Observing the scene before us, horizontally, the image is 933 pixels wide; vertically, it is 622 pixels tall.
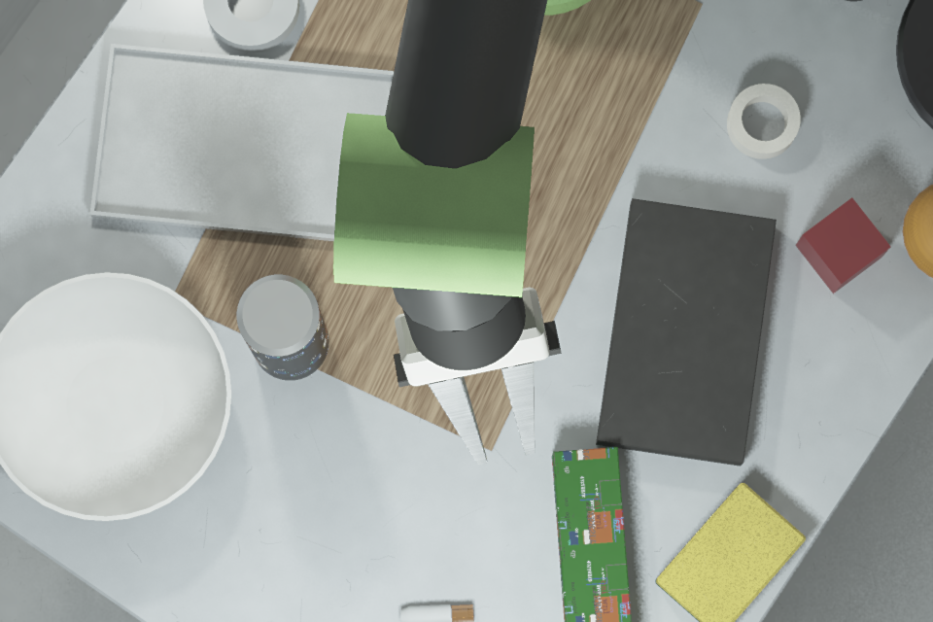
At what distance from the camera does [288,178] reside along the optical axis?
1.933m

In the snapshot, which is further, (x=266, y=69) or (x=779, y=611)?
(x=779, y=611)

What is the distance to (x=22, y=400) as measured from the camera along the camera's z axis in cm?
189.8

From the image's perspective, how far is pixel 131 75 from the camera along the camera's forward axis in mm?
1944

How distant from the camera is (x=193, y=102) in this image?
194.1cm

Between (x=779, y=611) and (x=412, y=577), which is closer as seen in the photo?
(x=412, y=577)

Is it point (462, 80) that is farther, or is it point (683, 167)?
point (683, 167)

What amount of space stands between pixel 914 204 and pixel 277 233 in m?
0.435

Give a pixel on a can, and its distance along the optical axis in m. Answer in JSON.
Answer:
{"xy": [283, 327], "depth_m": 1.785}

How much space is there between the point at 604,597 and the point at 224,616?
25.9 centimetres

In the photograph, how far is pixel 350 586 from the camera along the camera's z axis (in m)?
1.895

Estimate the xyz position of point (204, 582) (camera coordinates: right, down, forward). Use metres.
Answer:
(-0.178, 0.184, 1.895)

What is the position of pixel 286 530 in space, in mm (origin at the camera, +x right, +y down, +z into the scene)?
(-123, 149, 1900)

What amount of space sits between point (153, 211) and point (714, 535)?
0.445 m

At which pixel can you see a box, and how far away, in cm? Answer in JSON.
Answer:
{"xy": [686, 332], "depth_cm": 189.5}

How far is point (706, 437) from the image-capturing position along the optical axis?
1.884 metres

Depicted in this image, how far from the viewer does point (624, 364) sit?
1892mm

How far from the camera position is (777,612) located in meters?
2.537

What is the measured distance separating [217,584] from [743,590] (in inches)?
14.01
